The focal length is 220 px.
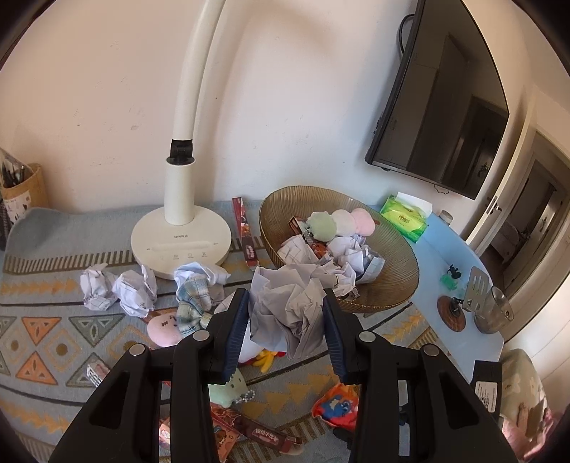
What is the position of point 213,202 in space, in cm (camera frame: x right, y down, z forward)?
(-13.6, -5.7, 40.5)

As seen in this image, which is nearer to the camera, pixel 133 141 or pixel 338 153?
pixel 133 141

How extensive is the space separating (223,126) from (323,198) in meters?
0.23

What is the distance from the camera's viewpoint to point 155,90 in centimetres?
23.1

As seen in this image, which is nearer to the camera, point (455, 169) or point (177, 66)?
point (177, 66)

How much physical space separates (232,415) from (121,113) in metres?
0.40

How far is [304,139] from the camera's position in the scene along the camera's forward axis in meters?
0.40

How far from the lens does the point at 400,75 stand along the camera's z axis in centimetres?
27.0

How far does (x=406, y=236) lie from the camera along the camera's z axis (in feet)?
1.75

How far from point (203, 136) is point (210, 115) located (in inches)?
1.51

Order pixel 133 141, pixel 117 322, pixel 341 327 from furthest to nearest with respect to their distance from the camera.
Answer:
pixel 133 141 > pixel 117 322 > pixel 341 327

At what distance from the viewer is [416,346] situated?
263 millimetres

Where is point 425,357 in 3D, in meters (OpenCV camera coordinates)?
(0.050, 0.044, 0.056)

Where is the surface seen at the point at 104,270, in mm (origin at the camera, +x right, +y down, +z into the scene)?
(-244, 50, 221)

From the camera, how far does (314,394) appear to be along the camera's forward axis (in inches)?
7.38

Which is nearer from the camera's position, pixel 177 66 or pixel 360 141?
pixel 177 66

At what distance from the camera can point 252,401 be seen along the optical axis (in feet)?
0.55

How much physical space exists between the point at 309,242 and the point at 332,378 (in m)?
0.20

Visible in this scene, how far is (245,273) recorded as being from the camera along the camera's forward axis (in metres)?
0.30

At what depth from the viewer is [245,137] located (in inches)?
13.81

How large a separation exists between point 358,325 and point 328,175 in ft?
1.44

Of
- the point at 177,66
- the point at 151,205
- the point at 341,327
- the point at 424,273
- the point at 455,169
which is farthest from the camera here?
the point at 455,169

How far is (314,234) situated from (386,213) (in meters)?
0.31
